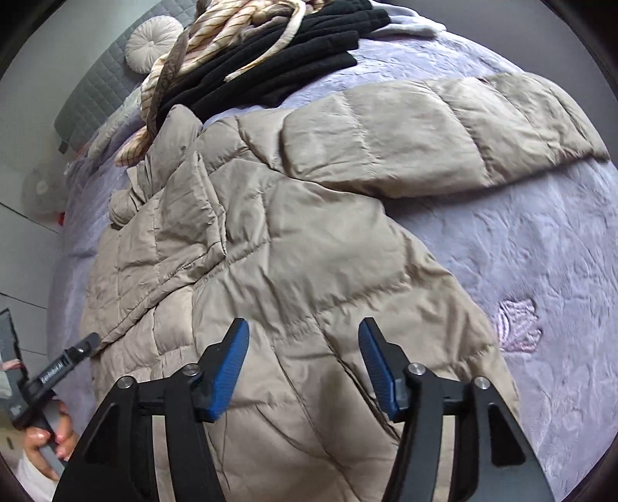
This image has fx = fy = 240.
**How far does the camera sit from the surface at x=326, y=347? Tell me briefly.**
Approximately 13.8 cm.

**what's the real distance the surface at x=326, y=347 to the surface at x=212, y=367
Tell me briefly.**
Estimated: 7.9 cm.

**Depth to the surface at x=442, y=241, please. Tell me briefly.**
Close to 15.8 cm.

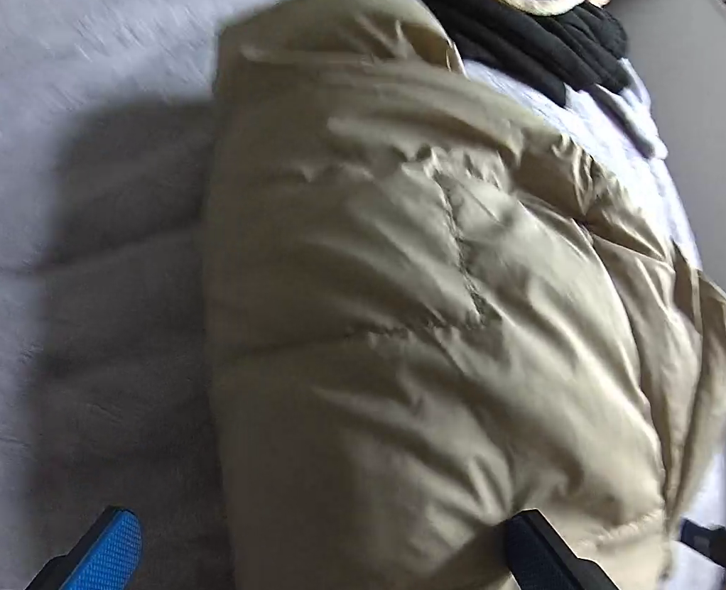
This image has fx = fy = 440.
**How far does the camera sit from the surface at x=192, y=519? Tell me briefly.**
Approximately 15.9 cm.

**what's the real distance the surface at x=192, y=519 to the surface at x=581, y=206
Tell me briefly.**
Estimated: 21.5 cm.

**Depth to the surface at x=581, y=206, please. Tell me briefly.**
Close to 17.4 cm.

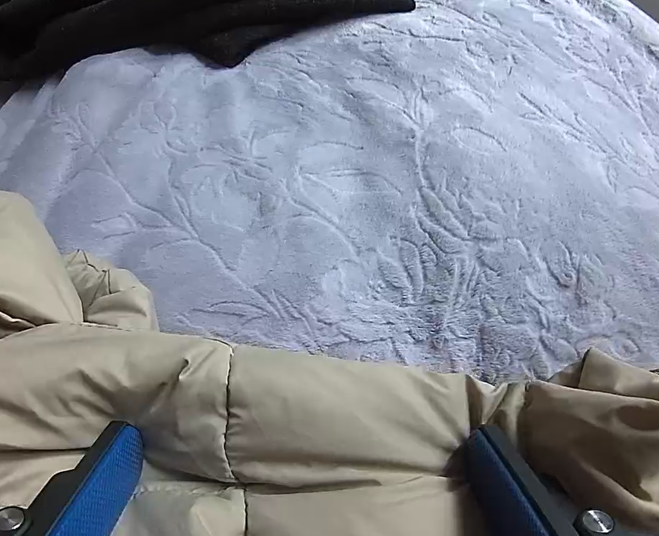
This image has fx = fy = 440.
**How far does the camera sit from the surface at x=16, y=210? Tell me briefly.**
Approximately 15.4 cm.

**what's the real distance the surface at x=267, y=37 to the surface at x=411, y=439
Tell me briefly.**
Estimated: 28.7 cm.

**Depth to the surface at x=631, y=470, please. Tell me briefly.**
Close to 9.7 cm.

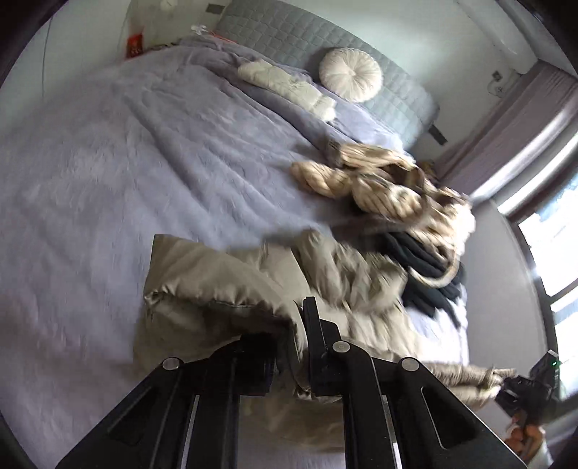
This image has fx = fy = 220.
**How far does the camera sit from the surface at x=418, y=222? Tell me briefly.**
Approximately 49.3 cm.

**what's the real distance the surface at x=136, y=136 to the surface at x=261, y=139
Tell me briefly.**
Estimated: 35.6 cm.

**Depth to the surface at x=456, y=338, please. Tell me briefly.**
Close to 56.3 cm.

